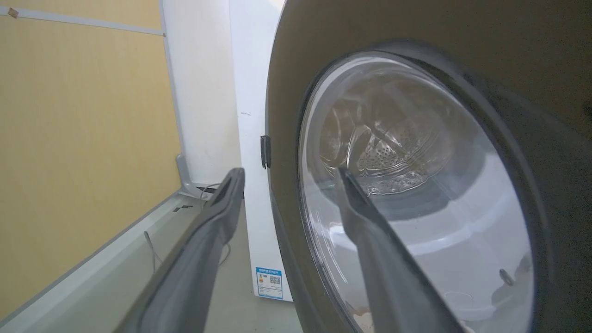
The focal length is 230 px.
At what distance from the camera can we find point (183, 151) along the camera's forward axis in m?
1.097

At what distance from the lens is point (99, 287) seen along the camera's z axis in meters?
0.691

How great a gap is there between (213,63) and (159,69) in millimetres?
218

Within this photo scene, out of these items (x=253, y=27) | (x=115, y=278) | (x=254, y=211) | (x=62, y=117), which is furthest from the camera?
(x=115, y=278)

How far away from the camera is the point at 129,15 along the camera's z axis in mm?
749

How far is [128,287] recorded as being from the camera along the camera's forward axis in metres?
0.689

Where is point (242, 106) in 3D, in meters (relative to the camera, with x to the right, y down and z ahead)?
(-0.095, -0.102, 0.422)

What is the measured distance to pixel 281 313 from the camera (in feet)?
1.976

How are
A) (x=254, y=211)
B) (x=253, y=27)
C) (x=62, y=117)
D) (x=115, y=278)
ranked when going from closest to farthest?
1. (x=253, y=27)
2. (x=254, y=211)
3. (x=62, y=117)
4. (x=115, y=278)

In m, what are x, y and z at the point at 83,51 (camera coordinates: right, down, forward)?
(-0.610, -0.320, 0.626)

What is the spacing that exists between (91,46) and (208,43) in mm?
387

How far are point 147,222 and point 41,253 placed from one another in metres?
0.371

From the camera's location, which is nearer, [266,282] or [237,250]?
[266,282]

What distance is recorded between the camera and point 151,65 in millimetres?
868

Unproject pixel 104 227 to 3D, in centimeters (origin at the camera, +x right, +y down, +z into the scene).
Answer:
(-64.4, 23.0, 75.1)

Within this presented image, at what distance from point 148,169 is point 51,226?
358 millimetres

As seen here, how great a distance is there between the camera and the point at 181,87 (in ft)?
3.263

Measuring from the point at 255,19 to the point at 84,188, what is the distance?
2.414 feet

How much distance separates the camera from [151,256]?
0.811 meters

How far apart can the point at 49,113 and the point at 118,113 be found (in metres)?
0.203

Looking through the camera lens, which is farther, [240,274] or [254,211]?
[240,274]

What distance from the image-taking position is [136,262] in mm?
785

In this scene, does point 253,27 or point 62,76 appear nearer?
point 253,27
